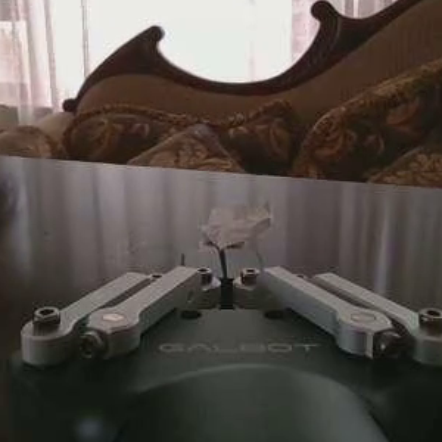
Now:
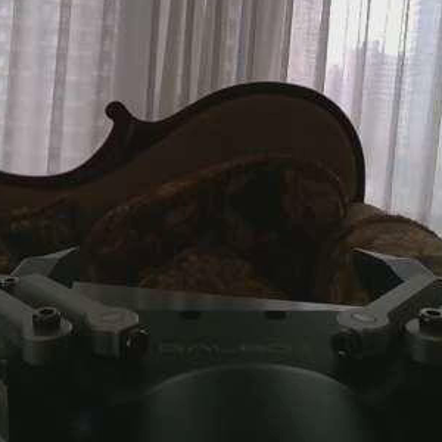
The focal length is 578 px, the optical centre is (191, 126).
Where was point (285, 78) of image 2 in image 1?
out of view
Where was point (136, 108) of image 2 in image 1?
[339, 6]
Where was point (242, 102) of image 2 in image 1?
out of view
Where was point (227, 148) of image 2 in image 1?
out of view
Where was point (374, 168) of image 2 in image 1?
out of view
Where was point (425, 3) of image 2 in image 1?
out of view
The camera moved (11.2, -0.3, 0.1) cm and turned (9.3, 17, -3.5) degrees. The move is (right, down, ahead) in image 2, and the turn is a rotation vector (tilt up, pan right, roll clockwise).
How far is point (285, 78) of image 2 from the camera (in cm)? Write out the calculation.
Same point in image 1: out of view, so can't triangulate
Depth ≈ 240.6 cm
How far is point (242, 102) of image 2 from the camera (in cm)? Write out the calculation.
Same point in image 1: out of view, so can't triangulate
Depth ≈ 180.5 cm
